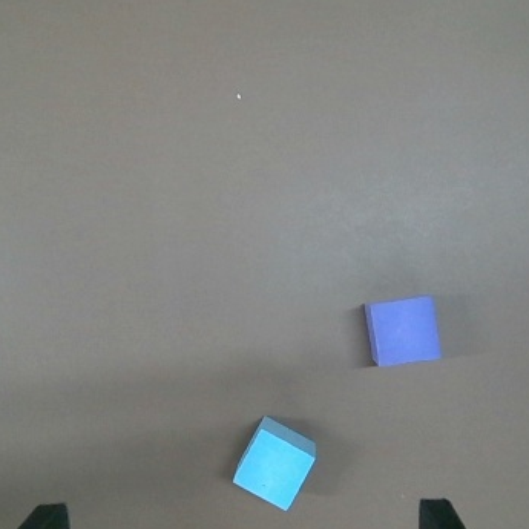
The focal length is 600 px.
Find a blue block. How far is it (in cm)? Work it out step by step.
Location: (278, 457)
Endpoints: (258, 496), (293, 431)
Span in pixels = √((293 − 258)² + (496 − 431)²) = 74 px
Real span ≈ 7.0 cm
Depth = focal length × real span / span in pixels = 600 × 7.0 / 74 = 56.8 cm
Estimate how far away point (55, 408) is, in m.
0.631
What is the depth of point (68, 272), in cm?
62.9
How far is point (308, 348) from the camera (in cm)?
62.3
